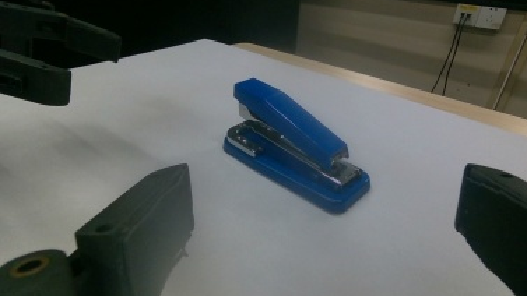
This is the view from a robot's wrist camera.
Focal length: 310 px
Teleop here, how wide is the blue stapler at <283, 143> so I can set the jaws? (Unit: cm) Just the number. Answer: 5.7
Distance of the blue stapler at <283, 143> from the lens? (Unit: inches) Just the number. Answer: 9.8
